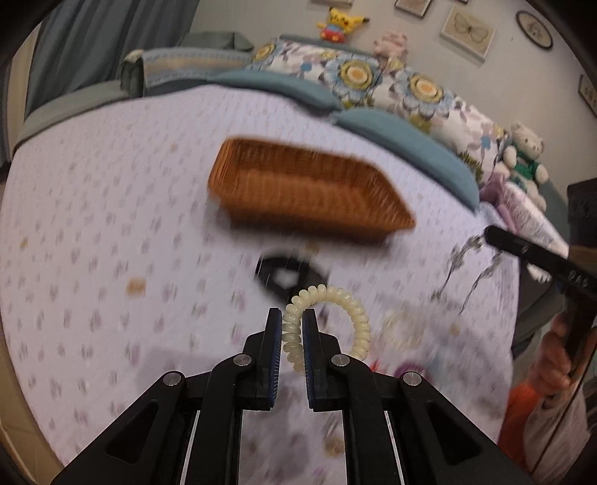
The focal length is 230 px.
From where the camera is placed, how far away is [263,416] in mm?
144

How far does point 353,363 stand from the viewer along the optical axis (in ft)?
0.247

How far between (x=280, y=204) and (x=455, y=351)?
11.38 inches

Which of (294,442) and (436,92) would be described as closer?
(294,442)

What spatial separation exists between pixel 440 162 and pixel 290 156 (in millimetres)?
599

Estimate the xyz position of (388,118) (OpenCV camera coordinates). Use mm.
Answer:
(359, -523, 712)

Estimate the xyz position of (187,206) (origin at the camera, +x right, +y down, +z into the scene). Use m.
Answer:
(-0.144, -0.067, 0.282)

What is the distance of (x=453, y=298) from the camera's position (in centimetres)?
29.8

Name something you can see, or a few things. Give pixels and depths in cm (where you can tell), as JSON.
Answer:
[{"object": "thin silver chain", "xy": [457, 257]}, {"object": "empty orange wicker basket", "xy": [310, 190], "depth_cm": 37.5}, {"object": "cream spiral bracelet", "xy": [358, 317]}]

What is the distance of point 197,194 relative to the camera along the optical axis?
1.006 ft

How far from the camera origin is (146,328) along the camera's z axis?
15.9cm

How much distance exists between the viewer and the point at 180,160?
357 millimetres

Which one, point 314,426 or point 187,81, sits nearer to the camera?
point 314,426

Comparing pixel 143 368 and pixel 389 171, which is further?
pixel 389 171

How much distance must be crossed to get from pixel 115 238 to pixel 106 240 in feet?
0.043

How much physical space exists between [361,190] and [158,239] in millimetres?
358

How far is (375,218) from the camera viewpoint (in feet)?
0.901

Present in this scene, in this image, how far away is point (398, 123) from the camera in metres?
0.704
